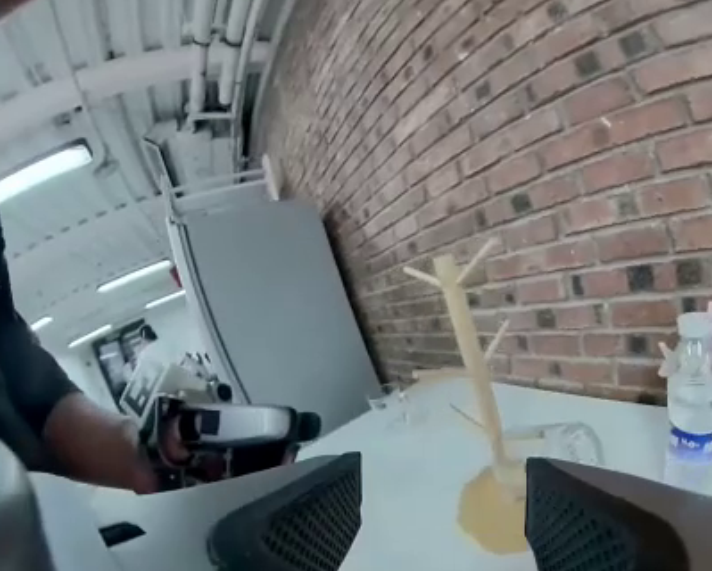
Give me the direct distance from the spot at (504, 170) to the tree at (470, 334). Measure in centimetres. 38.8 centimeters
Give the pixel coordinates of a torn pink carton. The camera can't see the torn pink carton from here.
